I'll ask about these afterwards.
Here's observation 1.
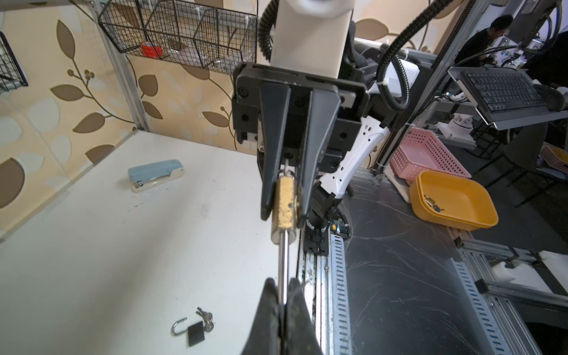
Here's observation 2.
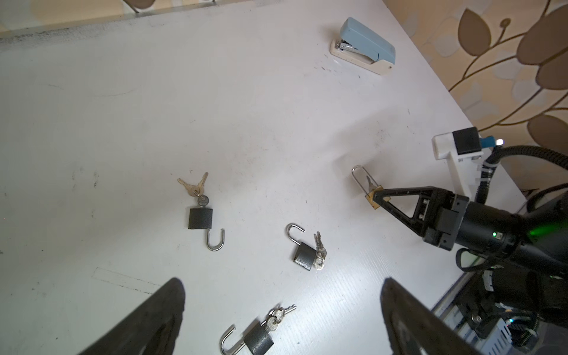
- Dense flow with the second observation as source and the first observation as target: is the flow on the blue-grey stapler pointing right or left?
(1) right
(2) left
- 2
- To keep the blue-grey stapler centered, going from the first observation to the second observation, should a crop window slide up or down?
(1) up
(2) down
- 1
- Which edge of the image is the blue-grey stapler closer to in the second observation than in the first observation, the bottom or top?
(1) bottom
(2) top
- 2
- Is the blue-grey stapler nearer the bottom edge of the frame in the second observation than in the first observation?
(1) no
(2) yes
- 1
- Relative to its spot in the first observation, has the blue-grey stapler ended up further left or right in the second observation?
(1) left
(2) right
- 2
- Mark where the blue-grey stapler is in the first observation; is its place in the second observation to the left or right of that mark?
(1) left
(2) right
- 2
